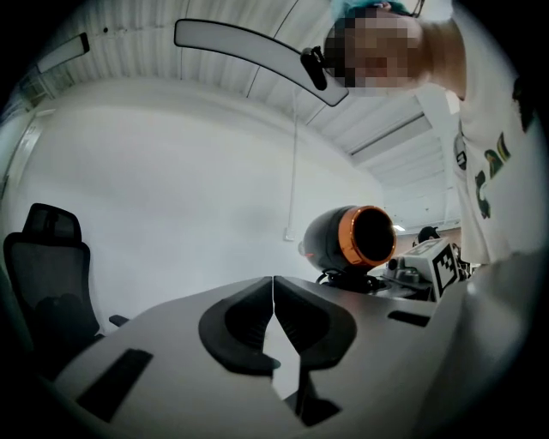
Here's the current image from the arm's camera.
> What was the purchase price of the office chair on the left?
The price of the chair cannot be determined from the photo.
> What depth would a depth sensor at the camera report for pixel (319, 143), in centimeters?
123.9 cm
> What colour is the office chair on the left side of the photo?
The office chair is black.
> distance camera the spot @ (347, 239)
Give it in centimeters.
10.3 cm
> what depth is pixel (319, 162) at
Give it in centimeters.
117.5 cm
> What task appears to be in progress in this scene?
The task is not clear from this single photo, although the open gripper is positioned near a tabletop and a person stands to the right.
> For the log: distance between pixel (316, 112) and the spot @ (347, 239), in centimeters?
147.8 cm
